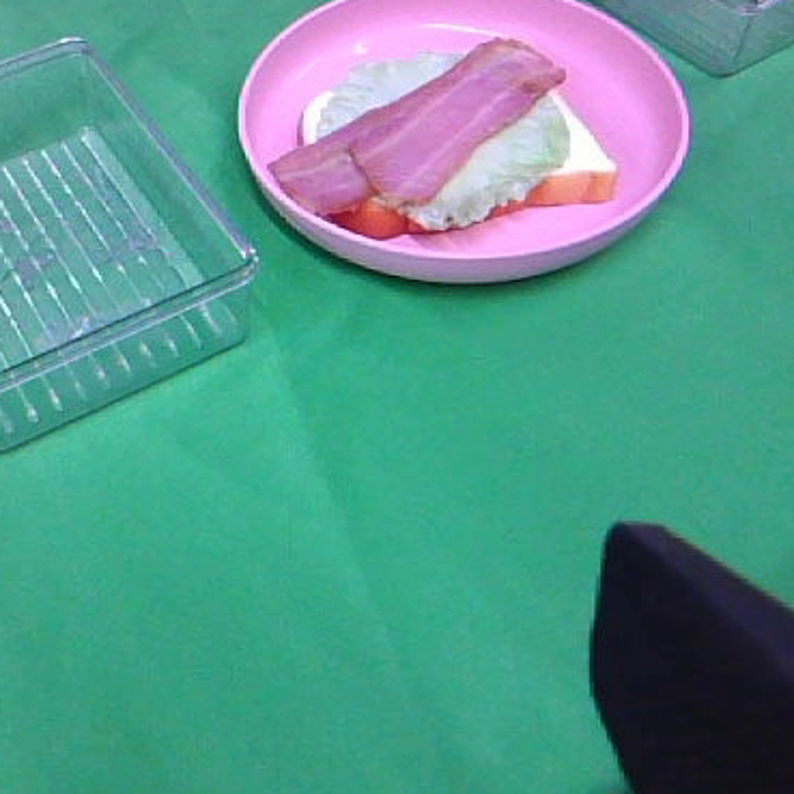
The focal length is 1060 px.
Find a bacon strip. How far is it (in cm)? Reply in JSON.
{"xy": [401, 151], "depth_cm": 49.1}
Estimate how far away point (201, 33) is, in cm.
61.7
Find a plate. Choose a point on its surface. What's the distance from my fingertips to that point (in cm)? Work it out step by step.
Where the fingertips would meet: at (240, 604), depth ≈ 12.1 cm
Plate: at (620, 87), depth ≈ 53.4 cm
Ahead = object depth - fingertip depth = 53.4 - 12.1 = 41.3 cm
Right of the fingertips ≈ 19.0 cm
Down from the fingertips ≈ -15.1 cm
Distance = √(ahead² + right² + down²) = √(41.3² + 19.0² + (-15.1)²) = 47.9 cm
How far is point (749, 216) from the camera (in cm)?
49.5
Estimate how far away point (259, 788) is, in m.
0.34
